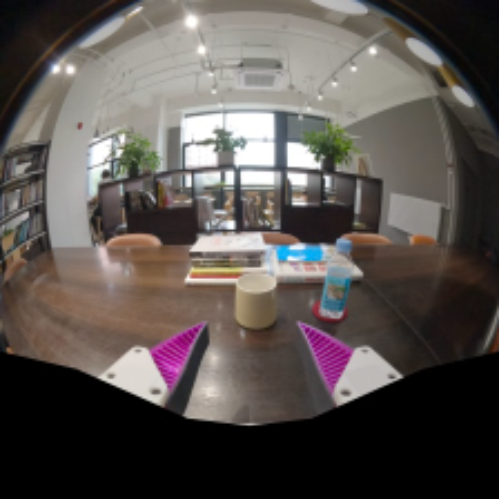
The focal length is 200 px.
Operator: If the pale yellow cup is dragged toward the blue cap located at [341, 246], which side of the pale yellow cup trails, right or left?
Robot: left
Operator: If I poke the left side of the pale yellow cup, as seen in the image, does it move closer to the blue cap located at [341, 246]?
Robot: yes
